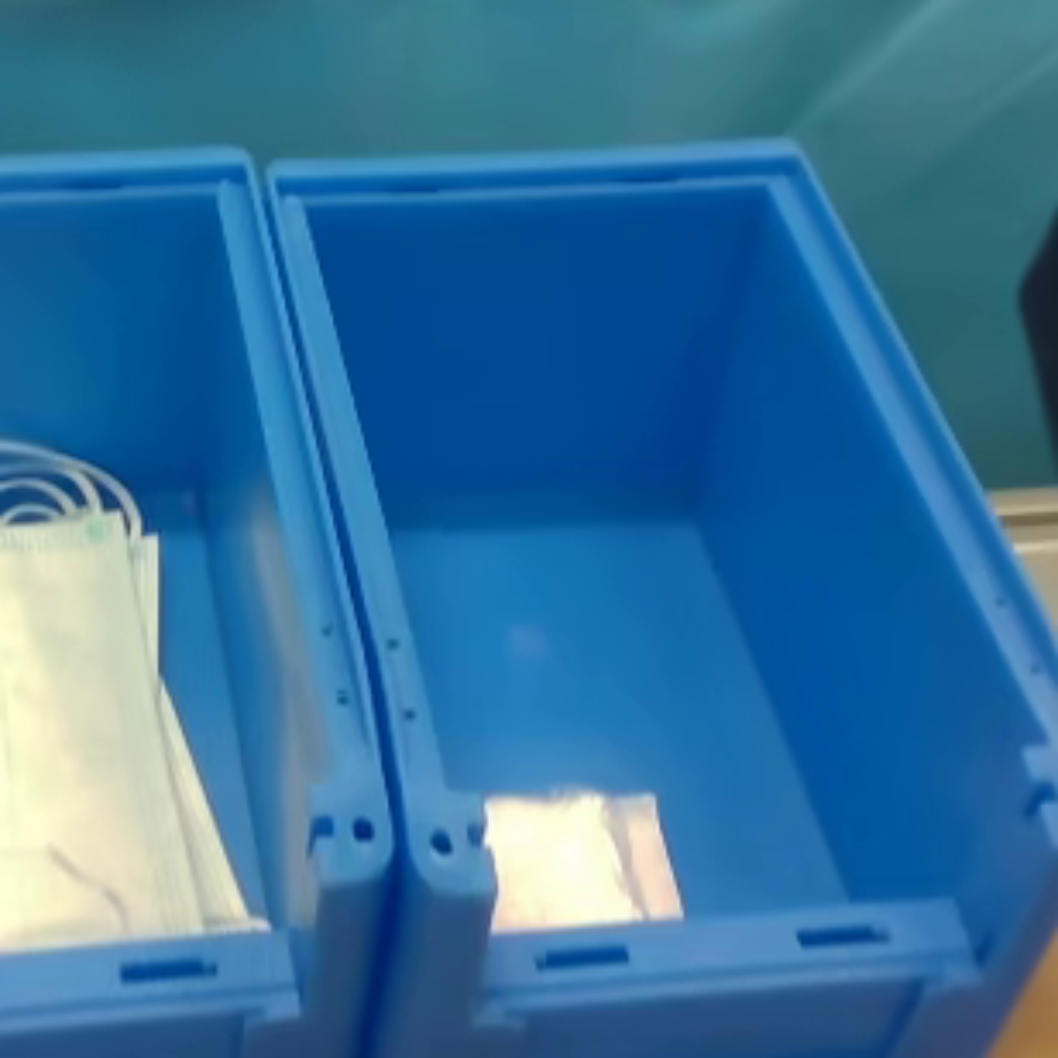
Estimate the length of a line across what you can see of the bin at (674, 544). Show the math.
True size ≈ 15.0 cm
Edge pixels: (370, 646), (1022, 576)
Apparent size = sqrt((1022 - 370)^2 + (646 - 576)^2) = 656 px
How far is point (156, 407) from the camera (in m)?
0.62
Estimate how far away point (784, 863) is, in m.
0.57
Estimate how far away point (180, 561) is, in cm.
63.2
